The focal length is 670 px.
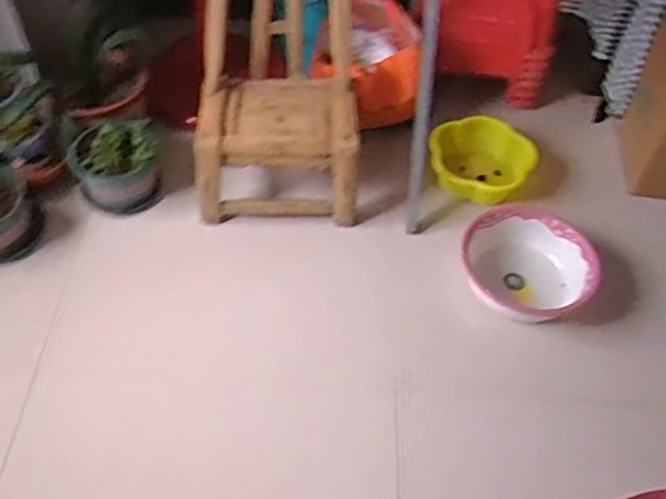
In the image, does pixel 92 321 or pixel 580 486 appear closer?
pixel 580 486

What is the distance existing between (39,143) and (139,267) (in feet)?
1.279

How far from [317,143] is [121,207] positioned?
53.0 cm

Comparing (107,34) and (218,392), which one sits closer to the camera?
(218,392)

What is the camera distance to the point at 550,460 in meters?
1.564

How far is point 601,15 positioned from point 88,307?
1.354m

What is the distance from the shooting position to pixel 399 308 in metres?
1.598

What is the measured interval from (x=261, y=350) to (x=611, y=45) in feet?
3.043

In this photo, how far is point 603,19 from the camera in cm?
117.1

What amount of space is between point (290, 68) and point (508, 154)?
584 mm

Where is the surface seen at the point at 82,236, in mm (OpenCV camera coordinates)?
(-644, -34, 1684)

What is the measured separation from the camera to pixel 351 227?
5.280ft

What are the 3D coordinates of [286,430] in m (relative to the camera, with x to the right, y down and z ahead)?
(-0.106, 0.402, 1.502)

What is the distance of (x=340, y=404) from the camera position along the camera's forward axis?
5.076 ft

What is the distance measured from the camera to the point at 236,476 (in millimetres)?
1422

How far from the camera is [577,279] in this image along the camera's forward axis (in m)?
1.542

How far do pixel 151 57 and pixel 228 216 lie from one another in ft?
1.535

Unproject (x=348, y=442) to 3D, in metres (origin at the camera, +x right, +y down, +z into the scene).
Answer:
(0.034, 0.434, 1.532)

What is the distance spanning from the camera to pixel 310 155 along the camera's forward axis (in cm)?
149.8

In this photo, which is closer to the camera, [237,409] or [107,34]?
[237,409]

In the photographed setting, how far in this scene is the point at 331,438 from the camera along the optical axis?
5.000ft
